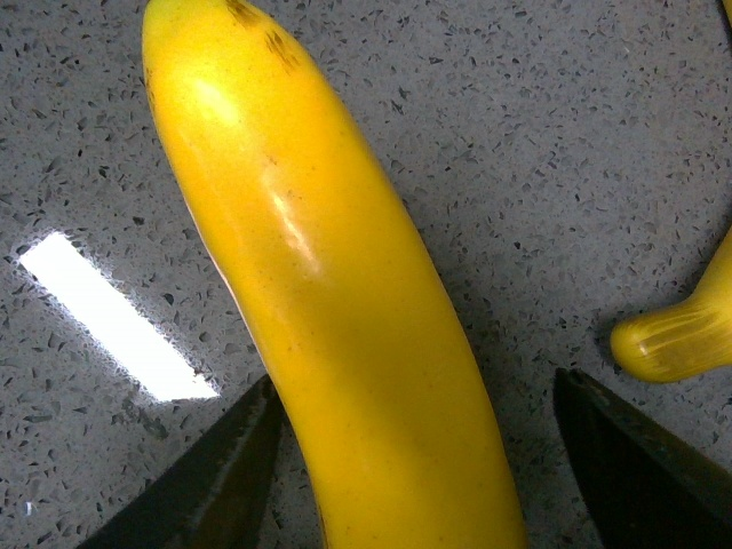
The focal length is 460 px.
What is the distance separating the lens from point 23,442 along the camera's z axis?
0.098 metres

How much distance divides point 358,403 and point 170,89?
61 millimetres

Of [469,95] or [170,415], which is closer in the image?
[170,415]

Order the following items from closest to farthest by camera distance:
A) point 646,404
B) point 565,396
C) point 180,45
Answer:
point 180,45 < point 565,396 < point 646,404

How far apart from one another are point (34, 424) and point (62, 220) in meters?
0.046

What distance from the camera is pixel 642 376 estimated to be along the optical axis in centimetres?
11.0

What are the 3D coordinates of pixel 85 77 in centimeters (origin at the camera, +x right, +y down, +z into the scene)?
(-6.8, -4.9, 10.9)

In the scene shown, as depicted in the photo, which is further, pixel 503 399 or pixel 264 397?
pixel 503 399

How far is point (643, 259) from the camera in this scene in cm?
13.0

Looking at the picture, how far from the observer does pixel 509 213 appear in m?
0.125

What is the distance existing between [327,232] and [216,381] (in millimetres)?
53

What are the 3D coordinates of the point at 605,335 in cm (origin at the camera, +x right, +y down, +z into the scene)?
(6.6, 1.5, 12.6)

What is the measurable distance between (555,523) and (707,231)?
96mm

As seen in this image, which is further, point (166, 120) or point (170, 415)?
point (170, 415)

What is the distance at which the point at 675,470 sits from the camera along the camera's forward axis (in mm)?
68

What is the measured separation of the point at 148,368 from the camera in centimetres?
10.4

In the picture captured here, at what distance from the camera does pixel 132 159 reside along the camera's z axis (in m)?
0.109

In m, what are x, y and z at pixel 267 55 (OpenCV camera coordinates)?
(-0.017, -0.039, 0.078)

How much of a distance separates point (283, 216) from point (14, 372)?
7.5 cm

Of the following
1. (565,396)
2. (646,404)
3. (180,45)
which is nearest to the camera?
(180,45)

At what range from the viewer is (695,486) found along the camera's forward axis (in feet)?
0.211

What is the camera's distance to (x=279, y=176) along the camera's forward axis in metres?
0.076

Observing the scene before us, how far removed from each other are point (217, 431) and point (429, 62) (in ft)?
0.353
